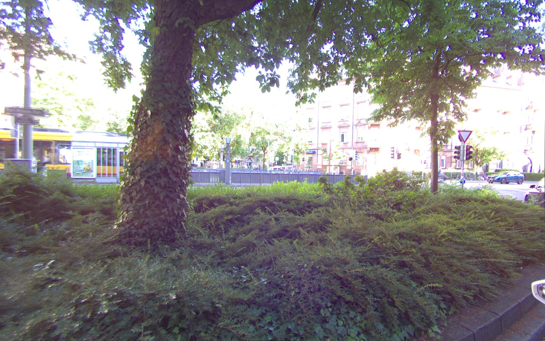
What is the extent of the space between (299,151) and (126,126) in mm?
49486

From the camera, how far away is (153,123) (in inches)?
132

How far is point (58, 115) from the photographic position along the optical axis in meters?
33.4

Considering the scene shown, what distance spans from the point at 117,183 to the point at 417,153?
50.2 m

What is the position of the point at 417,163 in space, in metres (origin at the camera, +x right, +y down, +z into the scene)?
(23.78, -1.44, 46.37)

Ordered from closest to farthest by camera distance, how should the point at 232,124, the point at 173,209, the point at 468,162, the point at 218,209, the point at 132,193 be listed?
the point at 132,193, the point at 173,209, the point at 218,209, the point at 232,124, the point at 468,162

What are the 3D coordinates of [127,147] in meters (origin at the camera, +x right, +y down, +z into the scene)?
(-1.80, -0.30, 3.41)

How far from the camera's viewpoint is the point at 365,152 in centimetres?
4481

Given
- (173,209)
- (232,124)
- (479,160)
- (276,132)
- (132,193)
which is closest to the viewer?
(132,193)

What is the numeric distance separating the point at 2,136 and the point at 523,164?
72.7 m

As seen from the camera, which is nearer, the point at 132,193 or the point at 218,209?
the point at 132,193

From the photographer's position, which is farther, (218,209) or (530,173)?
(530,173)

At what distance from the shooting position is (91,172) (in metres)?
17.6

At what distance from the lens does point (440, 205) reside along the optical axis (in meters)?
5.84

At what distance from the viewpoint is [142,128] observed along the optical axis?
336cm

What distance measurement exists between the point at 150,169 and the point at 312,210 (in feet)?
9.25

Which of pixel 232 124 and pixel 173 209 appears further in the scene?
pixel 232 124

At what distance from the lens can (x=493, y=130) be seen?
142ft

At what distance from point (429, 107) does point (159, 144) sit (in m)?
9.54

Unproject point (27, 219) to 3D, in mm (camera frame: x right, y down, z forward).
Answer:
(-4153, 755, 4692)

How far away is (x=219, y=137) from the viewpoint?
36222mm

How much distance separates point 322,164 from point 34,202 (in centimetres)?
4780

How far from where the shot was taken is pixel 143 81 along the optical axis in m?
3.36
